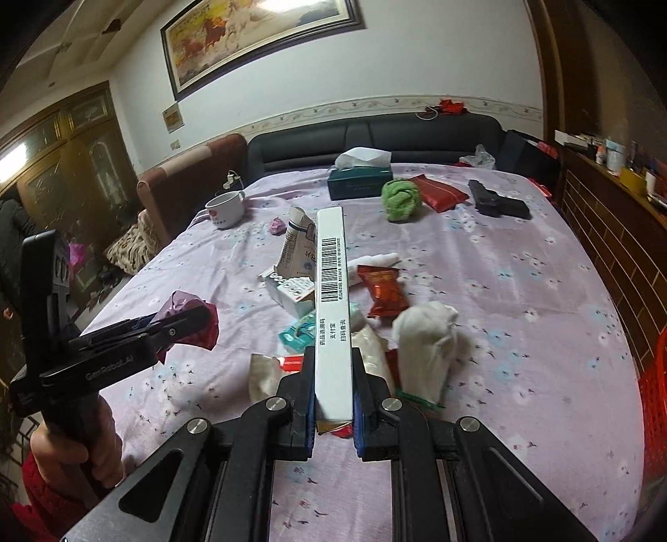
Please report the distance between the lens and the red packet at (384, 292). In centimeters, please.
26.2 cm.
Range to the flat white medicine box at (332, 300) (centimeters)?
11.3 cm.
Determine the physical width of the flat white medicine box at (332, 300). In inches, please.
0.6 in.
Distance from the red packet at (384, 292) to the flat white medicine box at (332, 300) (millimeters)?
159 mm.
